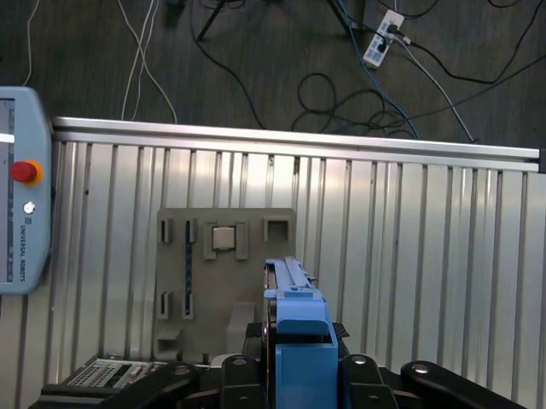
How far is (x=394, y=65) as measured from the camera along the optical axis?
138.1 cm

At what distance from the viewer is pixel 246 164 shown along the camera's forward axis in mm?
525

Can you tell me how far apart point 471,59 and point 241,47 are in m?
0.955

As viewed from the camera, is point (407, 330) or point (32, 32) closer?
point (407, 330)

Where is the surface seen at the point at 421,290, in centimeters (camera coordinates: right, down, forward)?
(23.2, 12.8, 52.1)

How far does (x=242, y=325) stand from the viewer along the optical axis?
386mm

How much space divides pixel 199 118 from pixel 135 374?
109.2 cm

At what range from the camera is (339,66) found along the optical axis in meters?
1.378

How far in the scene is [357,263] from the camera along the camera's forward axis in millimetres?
521

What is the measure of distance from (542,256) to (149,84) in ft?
4.514

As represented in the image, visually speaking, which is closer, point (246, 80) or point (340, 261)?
point (340, 261)

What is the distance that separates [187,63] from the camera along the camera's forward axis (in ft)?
4.501

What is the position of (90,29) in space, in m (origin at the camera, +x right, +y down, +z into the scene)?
(-0.740, -0.736, 1.374)

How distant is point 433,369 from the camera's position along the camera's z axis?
109 mm

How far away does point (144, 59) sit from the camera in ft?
4.501

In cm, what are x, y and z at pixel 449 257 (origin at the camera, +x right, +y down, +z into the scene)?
(27.7, 7.7, 52.3)

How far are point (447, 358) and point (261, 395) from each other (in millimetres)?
541

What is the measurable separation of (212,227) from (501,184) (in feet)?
1.494

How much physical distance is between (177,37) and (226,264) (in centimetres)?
120.9

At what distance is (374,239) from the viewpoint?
0.522m

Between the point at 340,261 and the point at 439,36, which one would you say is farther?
the point at 439,36
